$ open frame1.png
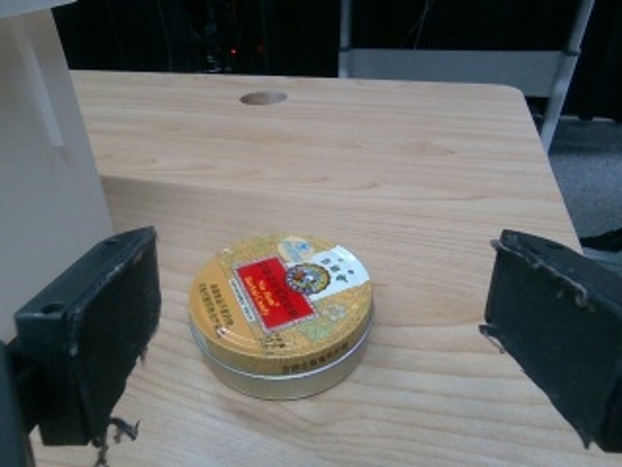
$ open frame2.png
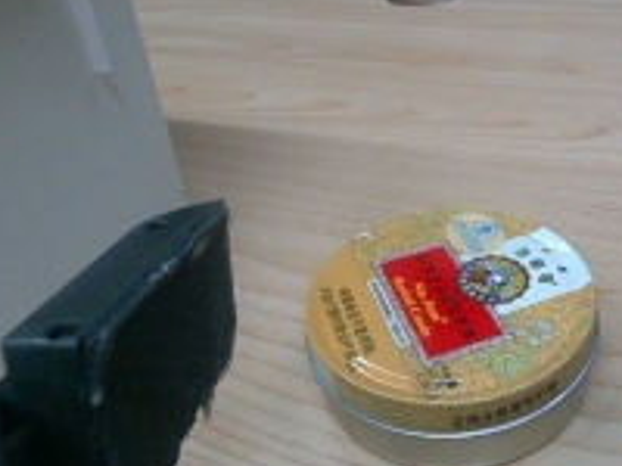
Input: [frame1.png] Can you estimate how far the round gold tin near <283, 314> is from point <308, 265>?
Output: 2.9 cm
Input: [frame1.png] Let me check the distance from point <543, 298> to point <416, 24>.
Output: 178.3 cm
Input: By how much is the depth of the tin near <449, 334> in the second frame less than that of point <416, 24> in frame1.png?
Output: 147.9 cm
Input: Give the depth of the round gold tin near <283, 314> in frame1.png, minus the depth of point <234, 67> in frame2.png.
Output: -22.1 cm
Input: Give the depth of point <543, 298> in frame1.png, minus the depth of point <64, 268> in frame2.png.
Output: -11.0 cm
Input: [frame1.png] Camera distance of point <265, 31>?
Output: 179.7 cm
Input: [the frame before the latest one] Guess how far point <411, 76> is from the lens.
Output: 146.1 cm
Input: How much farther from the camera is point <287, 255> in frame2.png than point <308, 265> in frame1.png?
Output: 5.2 cm
